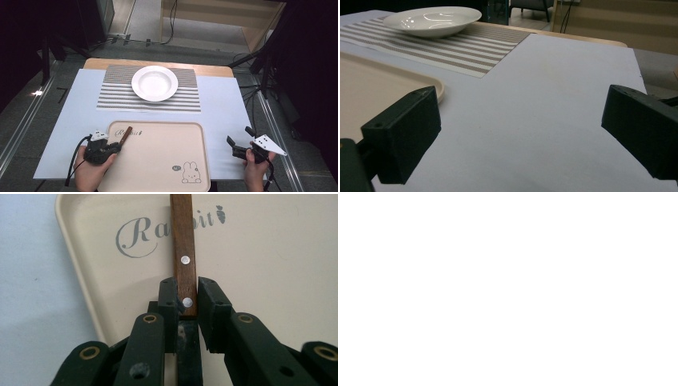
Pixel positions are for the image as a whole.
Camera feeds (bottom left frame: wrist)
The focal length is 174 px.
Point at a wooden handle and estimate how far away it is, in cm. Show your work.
Pixel: (183, 254)
Edges: (174, 255), (194, 254)
Size in the image = sqrt((194 - 174)**2 + (255 - 254)**2) = 20 px
True size ~ 1.2 cm
Distance from the camera = focal length * true size / size in the image = 174 * 1.2 / 20 = 10.4 cm
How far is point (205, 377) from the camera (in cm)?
10.7
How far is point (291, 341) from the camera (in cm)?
12.7
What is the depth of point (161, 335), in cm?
6.3
